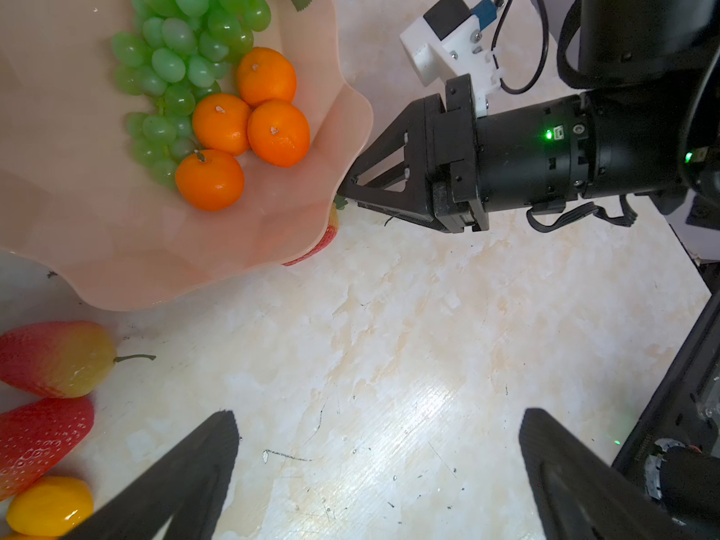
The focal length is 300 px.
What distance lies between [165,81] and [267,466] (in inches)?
10.09

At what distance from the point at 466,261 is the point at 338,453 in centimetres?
19.1

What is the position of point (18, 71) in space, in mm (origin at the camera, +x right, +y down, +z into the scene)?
(-212, -116, 194)

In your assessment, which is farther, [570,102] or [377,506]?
[377,506]

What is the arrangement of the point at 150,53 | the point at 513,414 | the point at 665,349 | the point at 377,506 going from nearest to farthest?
the point at 150,53
the point at 377,506
the point at 513,414
the point at 665,349

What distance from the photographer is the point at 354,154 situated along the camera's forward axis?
0.673 ft

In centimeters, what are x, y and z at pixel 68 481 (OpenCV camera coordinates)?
(-16.2, 11.0, 18.0)

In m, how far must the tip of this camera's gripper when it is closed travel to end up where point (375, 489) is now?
0.178

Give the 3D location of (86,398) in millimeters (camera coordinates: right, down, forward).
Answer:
(-168, 74, 197)

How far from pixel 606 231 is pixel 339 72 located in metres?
0.353

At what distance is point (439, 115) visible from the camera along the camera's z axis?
0.164m

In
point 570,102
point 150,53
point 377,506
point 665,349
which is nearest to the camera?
point 570,102

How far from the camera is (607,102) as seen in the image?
14.8cm

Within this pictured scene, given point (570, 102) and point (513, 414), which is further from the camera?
point (513, 414)

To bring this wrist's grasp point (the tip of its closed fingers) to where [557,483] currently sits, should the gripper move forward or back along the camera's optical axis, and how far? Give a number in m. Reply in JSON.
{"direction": "back", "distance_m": 0.021}

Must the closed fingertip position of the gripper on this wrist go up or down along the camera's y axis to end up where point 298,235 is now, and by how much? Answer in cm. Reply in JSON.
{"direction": "up", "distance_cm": 6.7}

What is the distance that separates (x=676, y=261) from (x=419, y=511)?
0.438 meters

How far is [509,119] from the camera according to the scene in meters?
0.169

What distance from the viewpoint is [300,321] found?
0.240 metres

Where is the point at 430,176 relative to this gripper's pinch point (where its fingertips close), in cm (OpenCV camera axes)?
(3.6, -9.8, 7.4)

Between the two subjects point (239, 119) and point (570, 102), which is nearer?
point (570, 102)

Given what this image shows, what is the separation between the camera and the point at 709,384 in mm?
345

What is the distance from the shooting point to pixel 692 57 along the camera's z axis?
0.402 ft

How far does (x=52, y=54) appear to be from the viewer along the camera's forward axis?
8.07 inches

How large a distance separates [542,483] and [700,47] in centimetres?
17.8

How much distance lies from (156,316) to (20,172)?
0.104 m

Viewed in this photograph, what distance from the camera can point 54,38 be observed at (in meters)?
0.205
